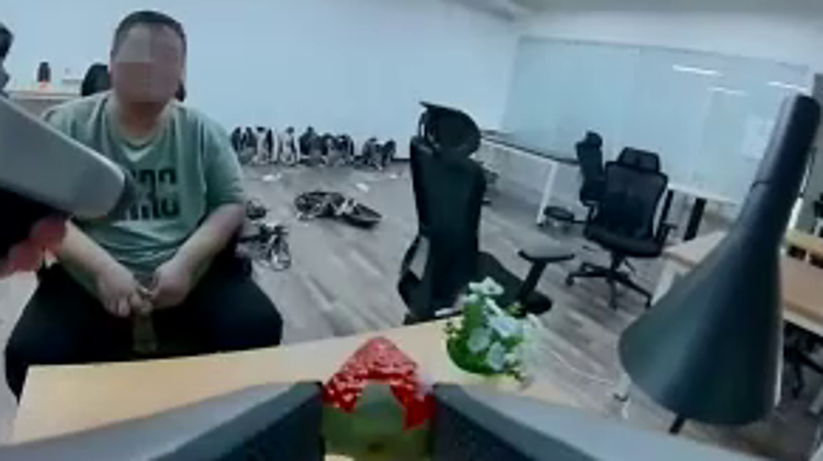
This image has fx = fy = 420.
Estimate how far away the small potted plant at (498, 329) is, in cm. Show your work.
True size: about 10.7 cm
Endpoints: (455, 322), (530, 335)
Size in the image = sqrt((530 - 455)^2 + (335 - 322)^2) = 76 px
Depth = focal length * true size / size in the image = 420 * 10.7 / 76 = 59.1 cm
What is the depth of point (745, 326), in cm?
25.7
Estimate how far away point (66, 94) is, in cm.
343.1
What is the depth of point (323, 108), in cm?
546.5
